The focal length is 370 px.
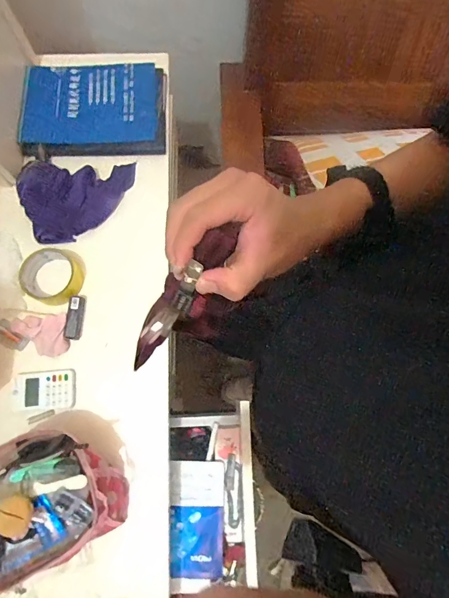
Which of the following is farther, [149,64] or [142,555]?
[149,64]

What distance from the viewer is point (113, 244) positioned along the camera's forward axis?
2.084ft

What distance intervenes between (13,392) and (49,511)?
0.189m

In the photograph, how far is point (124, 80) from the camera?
65.5 cm

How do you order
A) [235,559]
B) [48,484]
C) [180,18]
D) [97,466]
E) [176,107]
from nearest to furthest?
[48,484]
[97,466]
[235,559]
[180,18]
[176,107]

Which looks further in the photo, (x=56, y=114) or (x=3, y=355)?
(x=56, y=114)

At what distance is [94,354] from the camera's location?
58.0 centimetres

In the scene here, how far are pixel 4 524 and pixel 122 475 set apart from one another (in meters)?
0.148

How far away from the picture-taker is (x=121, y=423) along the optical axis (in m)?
0.557

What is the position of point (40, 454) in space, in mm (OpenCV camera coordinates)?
(-242, 204, 483)

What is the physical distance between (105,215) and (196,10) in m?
0.617

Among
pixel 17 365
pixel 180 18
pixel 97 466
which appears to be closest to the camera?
pixel 97 466

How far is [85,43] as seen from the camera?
0.922 m

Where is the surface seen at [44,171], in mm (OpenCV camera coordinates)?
(-290, -206, 591)

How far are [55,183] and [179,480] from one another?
52.8 centimetres

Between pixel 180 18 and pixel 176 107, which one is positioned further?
pixel 176 107

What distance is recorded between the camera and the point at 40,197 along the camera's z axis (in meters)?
0.587

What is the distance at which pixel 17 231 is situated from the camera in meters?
0.625

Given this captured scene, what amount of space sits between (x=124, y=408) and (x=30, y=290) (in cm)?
24.0

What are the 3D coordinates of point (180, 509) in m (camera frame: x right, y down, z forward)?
(-0.072, 0.340, 0.593)

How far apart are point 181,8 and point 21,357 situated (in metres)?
0.862

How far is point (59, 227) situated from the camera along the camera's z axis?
1.978 ft

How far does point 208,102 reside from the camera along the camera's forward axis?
3.632ft
